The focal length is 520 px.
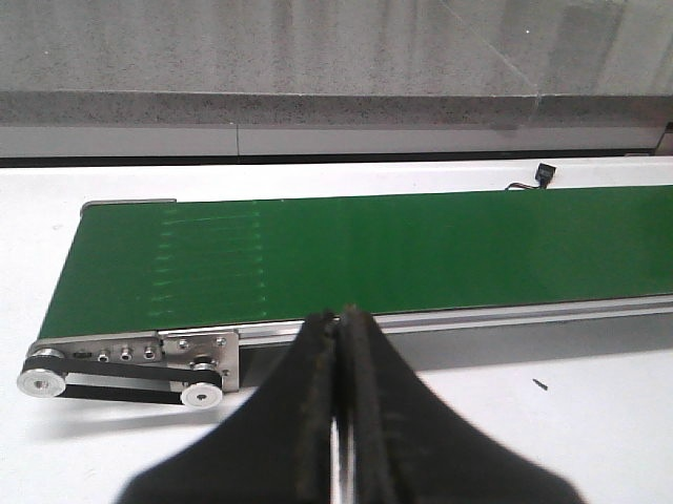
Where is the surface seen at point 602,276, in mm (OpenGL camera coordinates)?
(218, -38, -431)

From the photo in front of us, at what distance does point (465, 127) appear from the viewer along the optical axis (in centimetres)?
67.6

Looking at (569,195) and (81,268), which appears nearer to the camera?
(81,268)

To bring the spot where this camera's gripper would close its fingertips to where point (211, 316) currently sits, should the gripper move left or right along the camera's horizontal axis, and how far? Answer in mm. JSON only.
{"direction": "left", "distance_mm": 88}

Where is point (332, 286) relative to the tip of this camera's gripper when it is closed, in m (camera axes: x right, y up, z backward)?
(-0.003, -0.010, -0.283)

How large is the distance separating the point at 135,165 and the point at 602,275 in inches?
20.70

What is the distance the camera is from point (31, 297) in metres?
0.46

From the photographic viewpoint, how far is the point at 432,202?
0.50 m

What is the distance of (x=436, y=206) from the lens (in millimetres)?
492

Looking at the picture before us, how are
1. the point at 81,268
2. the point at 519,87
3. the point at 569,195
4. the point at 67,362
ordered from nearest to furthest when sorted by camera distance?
the point at 67,362 → the point at 81,268 → the point at 569,195 → the point at 519,87

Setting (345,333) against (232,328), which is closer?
(345,333)

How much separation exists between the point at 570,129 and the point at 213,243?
0.52 metres

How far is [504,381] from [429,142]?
357 millimetres

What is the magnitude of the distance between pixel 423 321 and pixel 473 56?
19.98 inches

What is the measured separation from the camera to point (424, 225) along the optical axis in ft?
1.53

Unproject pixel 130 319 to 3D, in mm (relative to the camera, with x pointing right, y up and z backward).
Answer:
(-142, -61, -359)

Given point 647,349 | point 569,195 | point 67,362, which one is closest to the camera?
point 67,362

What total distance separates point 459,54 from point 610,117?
0.731 ft

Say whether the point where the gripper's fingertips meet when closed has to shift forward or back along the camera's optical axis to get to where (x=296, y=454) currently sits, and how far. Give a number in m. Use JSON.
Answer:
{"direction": "back", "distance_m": 0.056}

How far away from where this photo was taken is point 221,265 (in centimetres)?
40.9

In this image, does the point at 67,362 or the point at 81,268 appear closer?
the point at 67,362

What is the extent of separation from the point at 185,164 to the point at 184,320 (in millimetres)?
338

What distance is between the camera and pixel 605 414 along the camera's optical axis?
413mm

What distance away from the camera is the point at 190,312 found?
368mm

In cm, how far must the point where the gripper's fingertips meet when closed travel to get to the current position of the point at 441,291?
29.8

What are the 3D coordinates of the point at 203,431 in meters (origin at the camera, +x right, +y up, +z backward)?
(-0.097, -0.145, -0.376)

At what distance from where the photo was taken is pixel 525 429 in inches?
15.60
